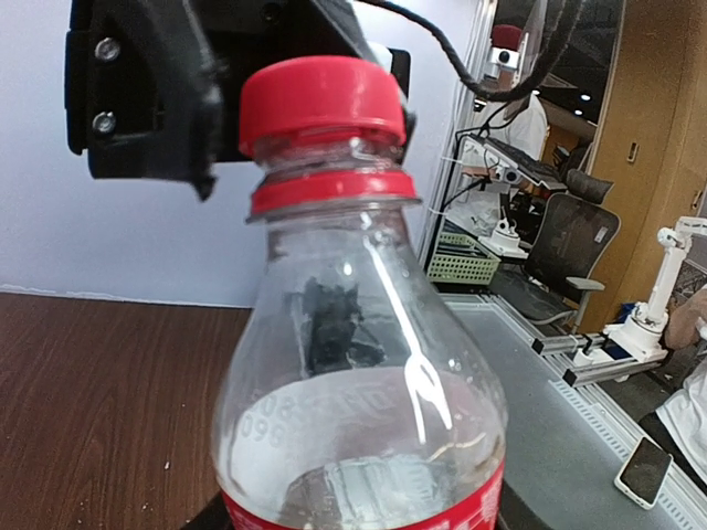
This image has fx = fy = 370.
> What's the distance to the spot at pixel (193, 459) from the camera position? I need it in centimeters. Round it.
37
> What's the distance to the spot at pixel (607, 86) from the camera position? I need it in centimeters. Round it.
222
> What's the distance to the spot at pixel (554, 513) from the camera position? I need it in centimeters. Round it.
36
> What's the distance to the spot at pixel (204, 392) from the camera position? I need it in centimeters. Round it.
47
